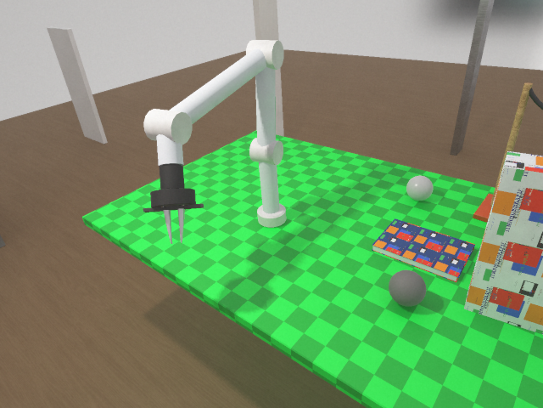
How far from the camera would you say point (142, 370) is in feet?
4.436

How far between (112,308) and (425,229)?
1.319m

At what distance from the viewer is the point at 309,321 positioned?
705mm

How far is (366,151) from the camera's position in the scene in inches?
108.27

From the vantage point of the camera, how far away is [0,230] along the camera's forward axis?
7.181 ft

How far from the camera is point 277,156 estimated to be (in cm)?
87.5

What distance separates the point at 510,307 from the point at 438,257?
0.174 metres

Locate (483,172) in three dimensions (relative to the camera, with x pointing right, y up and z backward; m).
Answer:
(1.328, 0.200, -2.384)

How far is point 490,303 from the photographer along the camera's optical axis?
0.669 m

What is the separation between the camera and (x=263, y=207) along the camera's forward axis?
3.158 ft

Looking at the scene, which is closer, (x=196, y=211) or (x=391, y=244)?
(x=391, y=244)

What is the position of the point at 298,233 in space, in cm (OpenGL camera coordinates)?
(6.6, -7.2, -93.8)

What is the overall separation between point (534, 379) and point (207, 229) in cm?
72.0

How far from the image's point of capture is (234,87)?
0.734m

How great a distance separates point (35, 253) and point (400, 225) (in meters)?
1.885

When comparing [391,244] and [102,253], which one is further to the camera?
[102,253]

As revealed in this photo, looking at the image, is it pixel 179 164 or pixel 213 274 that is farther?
pixel 213 274
